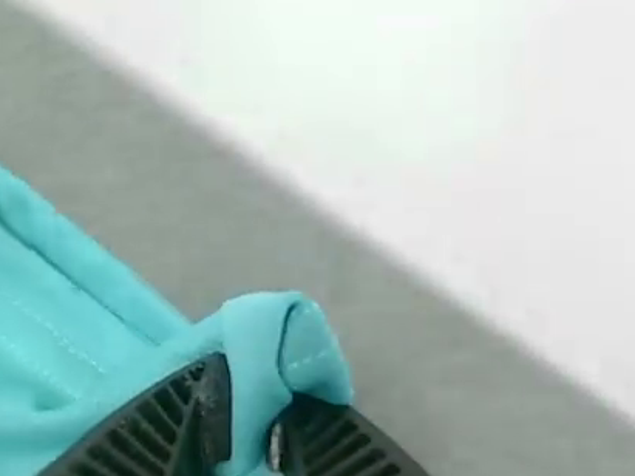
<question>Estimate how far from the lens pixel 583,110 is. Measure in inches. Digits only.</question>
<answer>17.0</answer>
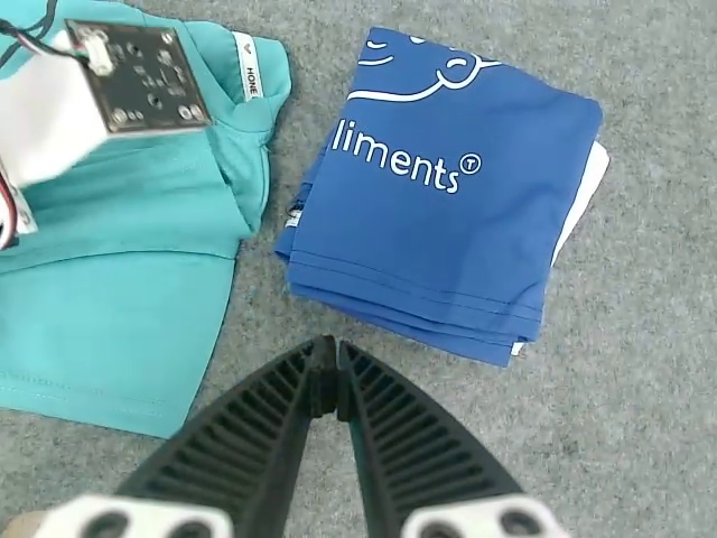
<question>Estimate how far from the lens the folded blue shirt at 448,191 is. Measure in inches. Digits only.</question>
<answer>11.3</answer>
